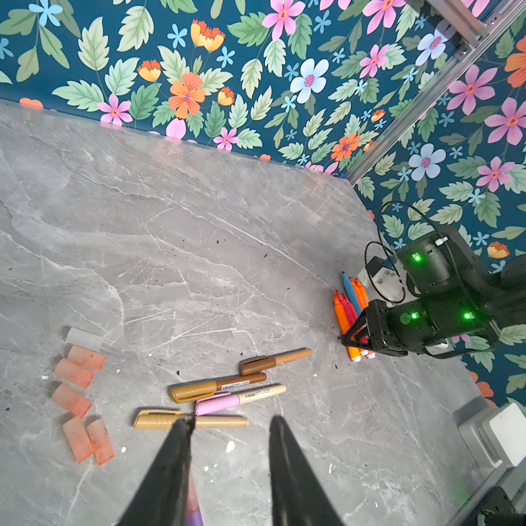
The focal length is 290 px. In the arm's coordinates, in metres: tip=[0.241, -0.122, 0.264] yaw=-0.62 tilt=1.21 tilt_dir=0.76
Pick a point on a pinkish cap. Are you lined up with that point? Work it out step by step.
Pinkish cap: at (226, 400)
Going straight down, the gripper lands at: (105, 499)
Offset right in the picture: about 0.115 m
Offset up in the picture: about 0.092 m
Picture right, in the arm's axes = (cos(yaw), sin(yaw)) = (cos(-0.62), sin(-0.62)) = (0.814, -0.581)
Picture up, in the arm's axes = (-sin(yaw), cos(yaw)) = (0.581, 0.814)
Move = offset right * picture right + offset up * picture up = 0.115 * (0.814, -0.581) + 0.092 * (0.581, 0.814) = (0.147, 0.008) m
Target = tip + move = (0.241, -0.122) + (0.147, 0.008) = (0.388, -0.114) m
Distance to move = sqrt(0.147^2 + 0.008^2) = 0.147 m
Lined up (within 0.02 m)? 0.147 >= 0.02, so no
